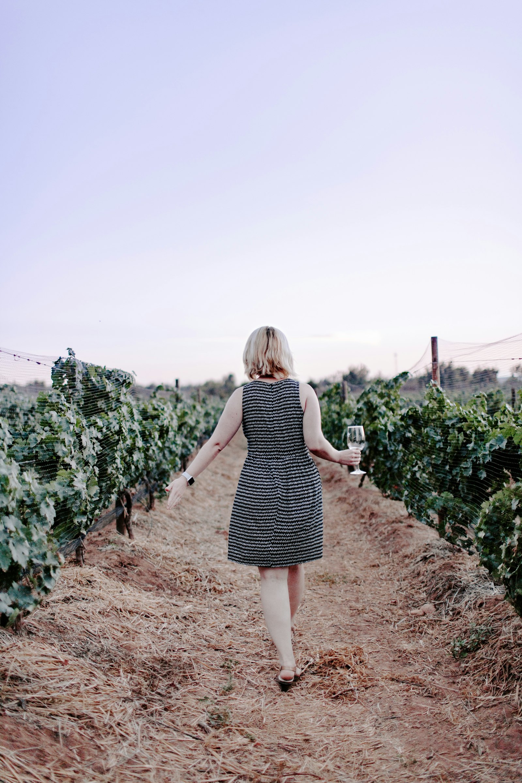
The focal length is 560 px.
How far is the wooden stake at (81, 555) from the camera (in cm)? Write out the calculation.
Edge pixels: (82, 541), (81, 566)
Physical span ≈ 20.0 cm
Span in the image = √((82 − 81)² + (566 − 541)²) = 25 px
Distance = focal length × physical span ÷ span in the image = 560 × 20.0 ÷ 25 = 448.0 cm
